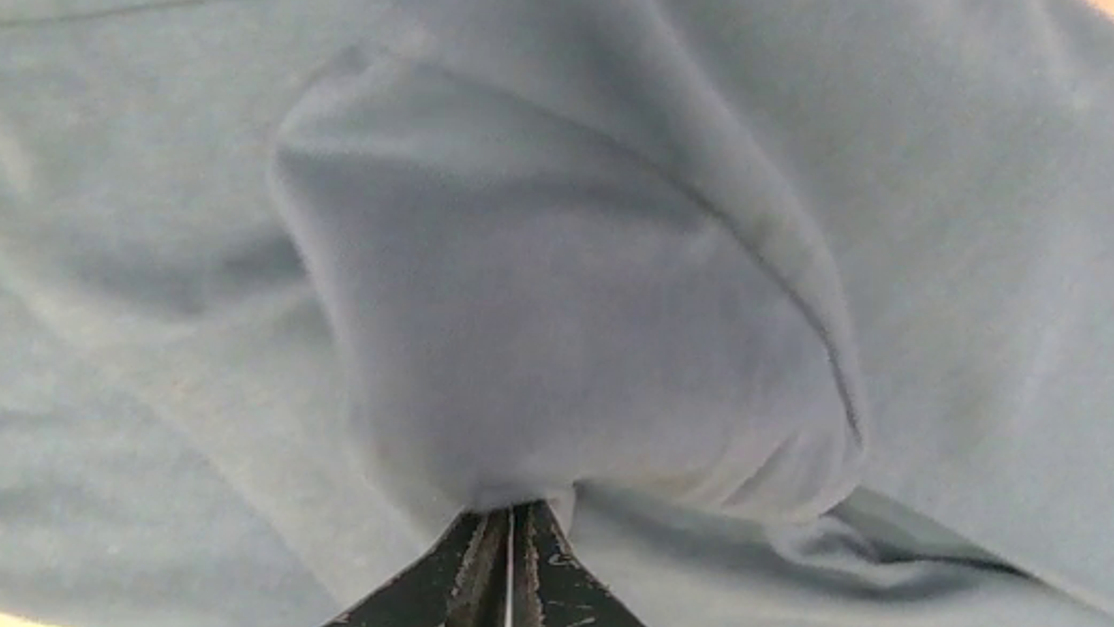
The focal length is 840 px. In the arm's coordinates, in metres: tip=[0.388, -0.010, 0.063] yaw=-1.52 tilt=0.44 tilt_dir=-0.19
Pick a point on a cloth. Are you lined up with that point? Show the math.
Cloth: pixel (948, 193)
Spot straight below the gripper: (498, 398)
Offset right in the image ≈ 0.093 m
Offset up in the image ≈ 0.046 m
Image right, in the arm's axes = (cos(yaw), sin(yaw)) = (cos(-1.52), sin(-1.52)) = (0.051, -0.999)
Image up, in the arm's axes = (-sin(yaw), cos(yaw)) = (0.999, 0.051)
Move = offset right × image right + offset up × image up = 0.093 × (0.051, -0.999) + 0.046 × (0.999, 0.051) = (0.051, -0.091) m
Goal = tip + move = (0.388, -0.010) + (0.051, -0.091) = (0.439, -0.101) m
Distance to move = √(0.051² + (-0.091)²) = 0.104 m
Lined up (within 0.02 m)? 0.104 ≥ 0.02, so no
